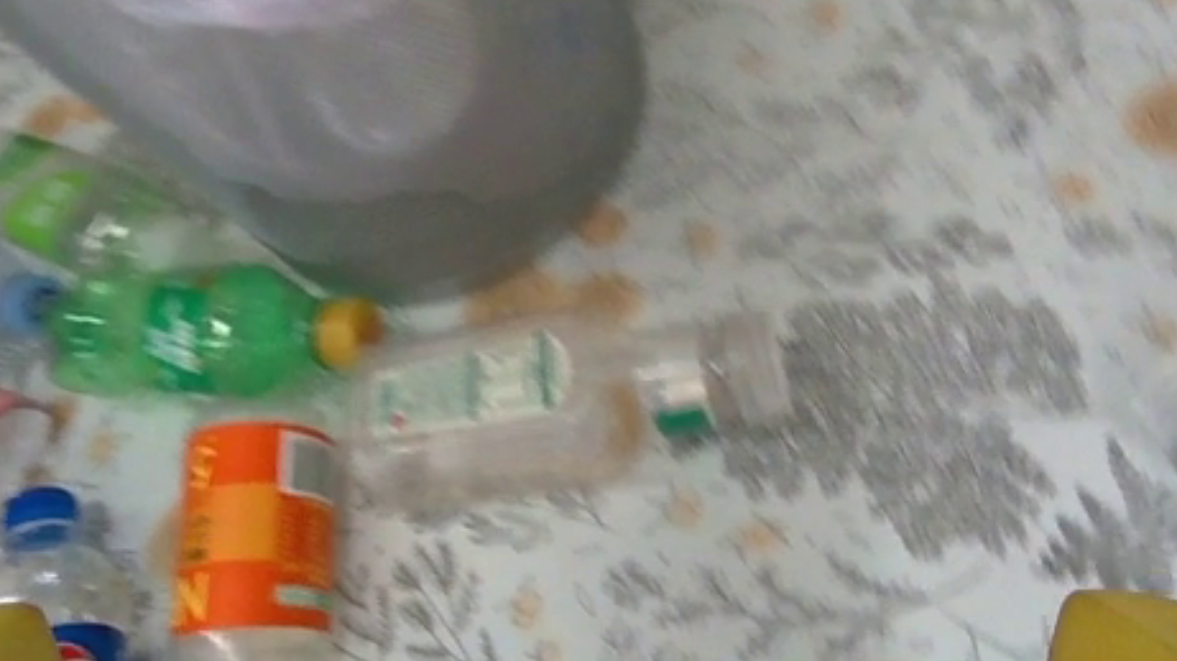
- For the small translucent white plastic bottle at (532, 407), the stationary target, which direction must the green bottle at (225, 330) be moved horizontally in the image?
A) left B) right
- B
- Would you say the green bottle at (225, 330) is wider than 7.1cm?
A) No B) Yes
- A
